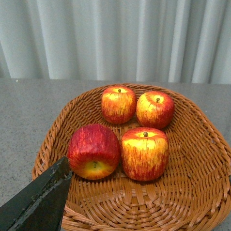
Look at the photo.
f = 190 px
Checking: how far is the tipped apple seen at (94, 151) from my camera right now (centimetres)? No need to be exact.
23 cm
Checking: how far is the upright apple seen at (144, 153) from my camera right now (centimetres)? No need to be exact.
23 cm
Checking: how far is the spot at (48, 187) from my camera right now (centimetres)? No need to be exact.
8 cm
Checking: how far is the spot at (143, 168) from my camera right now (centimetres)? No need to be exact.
24 cm
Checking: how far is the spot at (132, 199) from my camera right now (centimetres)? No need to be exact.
24 cm
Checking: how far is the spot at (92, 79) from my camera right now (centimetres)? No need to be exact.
70 cm
